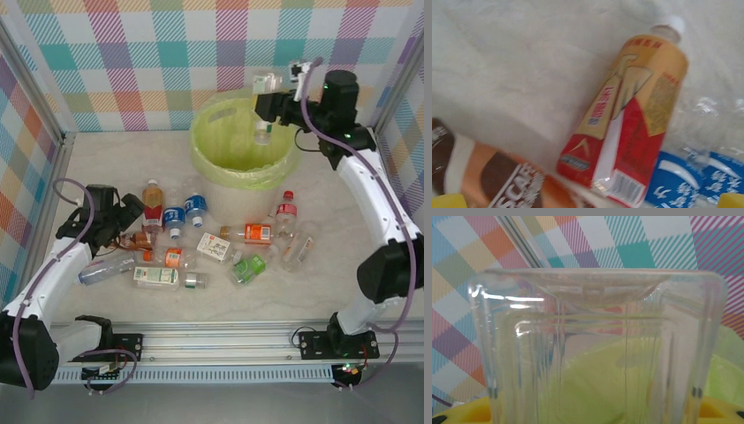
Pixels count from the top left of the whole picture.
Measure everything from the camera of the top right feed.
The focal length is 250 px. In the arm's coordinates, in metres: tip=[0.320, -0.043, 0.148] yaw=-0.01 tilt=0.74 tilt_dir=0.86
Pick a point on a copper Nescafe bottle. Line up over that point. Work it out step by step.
Copper Nescafe bottle: pixel (498, 200)
Where the gripper would land: (529, 177)
Error right in the picture ~ -0.019 m
Error up in the picture ~ -0.011 m
Picture right, in the arm's axes = (cos(yaw), sin(yaw)) = (cos(-0.01), sin(-0.01)) = (1.000, -0.010)
Picture up, in the arm's axes = (-sin(yaw), cos(yaw)) = (0.010, 1.000)
Move = error right * picture right + error up * picture up = -0.019 * (1.000, -0.010) + (-0.011) * (0.010, 1.000) = (-0.019, -0.011) m
Target = tip + move = (0.320, -0.043) + (-0.019, -0.011) = (0.301, -0.054) m
Length of the move = sqrt((-0.019)**2 + (-0.011)**2) = 0.022 m
Already lined up (within 0.02 m)? 0.022 >= 0.02, so no
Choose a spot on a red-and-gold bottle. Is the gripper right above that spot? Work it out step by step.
Red-and-gold bottle: pixel (628, 127)
Where the gripper would land: (529, 177)
Error right in the picture ~ 0.069 m
Error up in the picture ~ 0.032 m
Picture right, in the arm's axes = (cos(yaw), sin(yaw)) = (cos(-0.01), sin(-0.01)) = (1.000, -0.010)
Picture up, in the arm's axes = (-sin(yaw), cos(yaw)) = (0.010, 1.000)
Move = error right * picture right + error up * picture up = 0.069 * (1.000, -0.010) + 0.032 * (0.010, 1.000) = (0.069, 0.031) m
Target = tip + move = (0.320, -0.043) + (0.069, 0.031) = (0.389, -0.012) m
Length of the move = sqrt(0.069**2 + 0.031**2) = 0.076 m
Lined up (within 0.02 m)? 0.076 >= 0.02, so no
